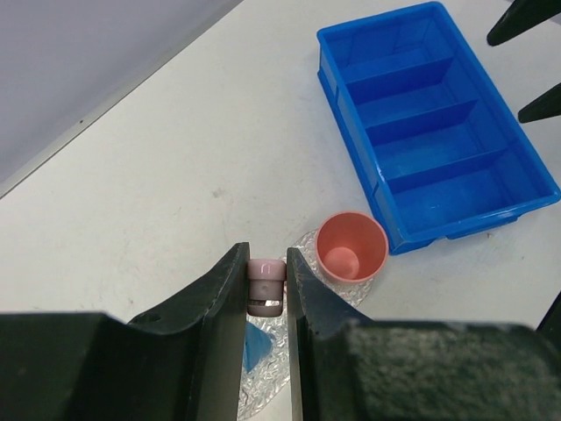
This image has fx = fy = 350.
[request] From the camera, how far is pixel (120,153)?
[reply] 0.557 m
[request] Check whether pixel (499,26) lies at a greater depth than pixel (420,172). Write 1 for yes and 0 for no.
[reply] 0
[request] Pixel (395,82) is how far from the camera?
[reply] 0.531 m
[request] What depth would a depth sensor at the camera report for pixel (347,267)?
[reply] 0.461 m
[request] In the actual world, pixel (547,296) is how far from pixel (453,98)?
[reply] 0.312 m
